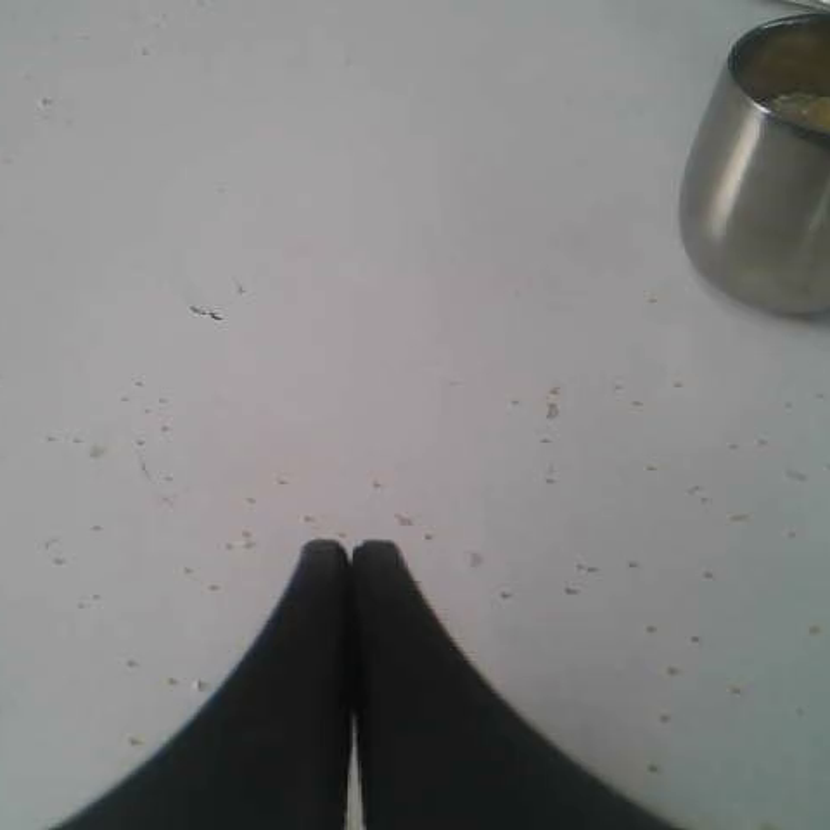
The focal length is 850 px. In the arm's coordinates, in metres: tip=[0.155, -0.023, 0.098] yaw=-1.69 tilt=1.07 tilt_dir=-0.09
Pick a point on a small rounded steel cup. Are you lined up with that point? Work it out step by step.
Small rounded steel cup: pixel (789, 165)
Where the gripper would land, going straight down: (364, 818)
Offset right in the image ≈ 0.125 m
Offset up in the image ≈ 0.152 m
Image right, in the arm's axes = (cos(yaw), sin(yaw)) = (cos(-1.69), sin(-1.69)) = (-0.119, -0.993)
Image up, in the arm's axes = (-sin(yaw), cos(yaw)) = (0.993, -0.119)
Move = offset right * image right + offset up * image up = 0.125 * (-0.119, -0.993) + 0.152 * (0.993, -0.119) = (0.136, -0.142) m
Goal = tip + move = (0.155, -0.023) + (0.136, -0.142) = (0.291, -0.165) m
Length of the move = sqrt(0.136^2 + (-0.142)^2) = 0.197 m
Lined up (within 0.02 m)? 0.197 >= 0.02, so no
